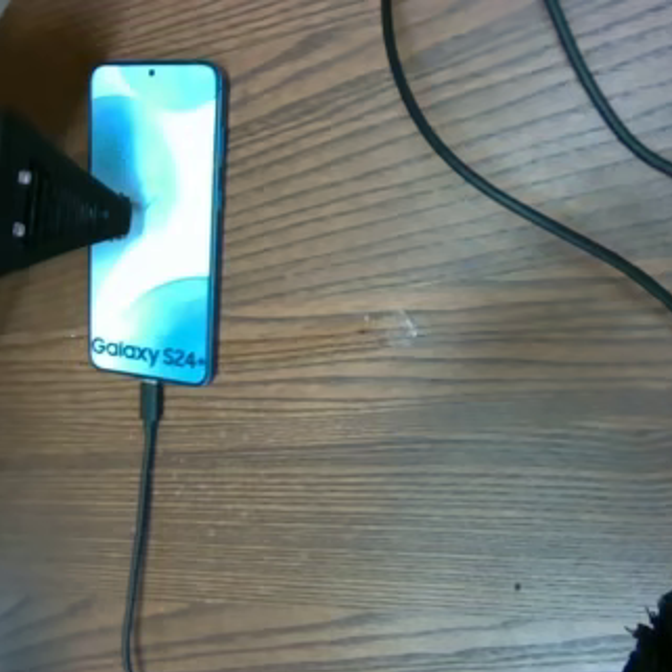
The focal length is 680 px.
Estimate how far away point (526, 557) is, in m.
0.32
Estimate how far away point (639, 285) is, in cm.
28.1
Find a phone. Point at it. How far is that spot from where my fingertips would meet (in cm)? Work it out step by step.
Where the fingertips would meet: pixel (323, 623), depth ~ 9.5 cm
Phone: pixel (155, 101), depth ~ 32.9 cm
Ahead = object depth - fingertip depth = 32.9 - 9.5 = 23.4 cm
Right of the fingertips ~ -8.2 cm
Down from the fingertips ~ -16.7 cm
Straight-line distance = sqrt(ahead**2 + right**2 + down**2) = sqrt(23.4**2 + (-8.2)**2 + (-16.7)**2) = 29.9 cm
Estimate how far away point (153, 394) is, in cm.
36.7
